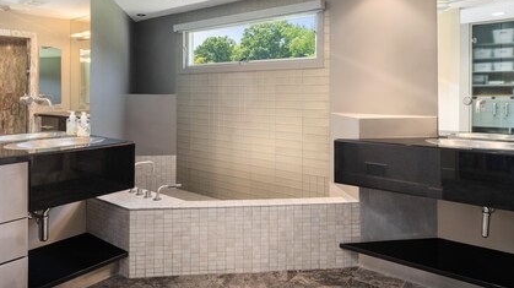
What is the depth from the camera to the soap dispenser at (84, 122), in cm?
280.3
